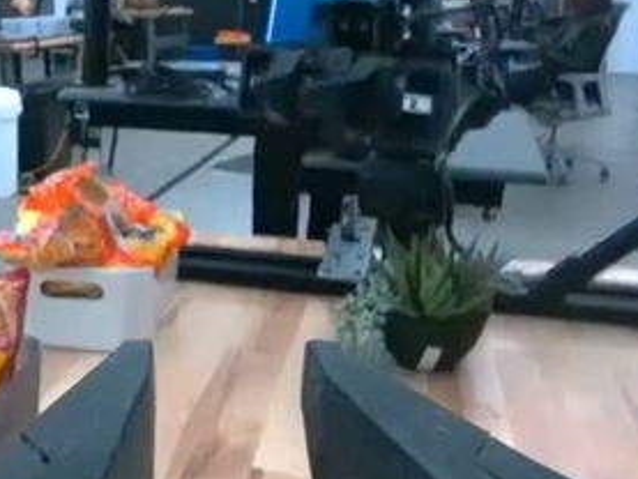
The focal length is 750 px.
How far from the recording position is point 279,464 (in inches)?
20.25

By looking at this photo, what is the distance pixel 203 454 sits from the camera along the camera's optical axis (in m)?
0.51

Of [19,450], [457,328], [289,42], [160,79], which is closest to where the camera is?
[19,450]

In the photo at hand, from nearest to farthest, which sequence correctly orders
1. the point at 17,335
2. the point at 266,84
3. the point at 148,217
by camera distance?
1. the point at 17,335
2. the point at 266,84
3. the point at 148,217

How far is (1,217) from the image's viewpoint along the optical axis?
3.62m

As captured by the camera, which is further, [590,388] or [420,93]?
[590,388]

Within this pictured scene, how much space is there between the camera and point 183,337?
684 mm

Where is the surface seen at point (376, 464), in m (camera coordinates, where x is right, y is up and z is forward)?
(0.006, -0.023, 0.080)

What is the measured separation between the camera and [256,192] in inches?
48.20

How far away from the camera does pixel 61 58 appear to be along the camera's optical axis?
4.68 metres

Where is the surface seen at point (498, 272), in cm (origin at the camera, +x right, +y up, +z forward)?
(14.0, -2.7, 64.6)

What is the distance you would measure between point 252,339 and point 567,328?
30.4cm

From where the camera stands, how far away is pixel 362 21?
602 mm

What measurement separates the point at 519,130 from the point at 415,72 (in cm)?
94.2

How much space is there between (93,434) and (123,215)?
64.3 centimetres

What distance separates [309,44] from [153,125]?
2.123 ft

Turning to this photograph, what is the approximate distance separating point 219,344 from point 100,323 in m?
0.11

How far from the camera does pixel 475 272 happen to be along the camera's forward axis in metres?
0.63

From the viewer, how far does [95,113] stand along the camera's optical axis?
3.997 feet

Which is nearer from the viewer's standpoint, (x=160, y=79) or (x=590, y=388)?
(x=590, y=388)

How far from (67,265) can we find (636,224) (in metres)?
0.53

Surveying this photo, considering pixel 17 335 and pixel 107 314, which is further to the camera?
pixel 107 314

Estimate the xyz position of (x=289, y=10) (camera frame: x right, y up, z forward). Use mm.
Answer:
(-46, 321, 1059)
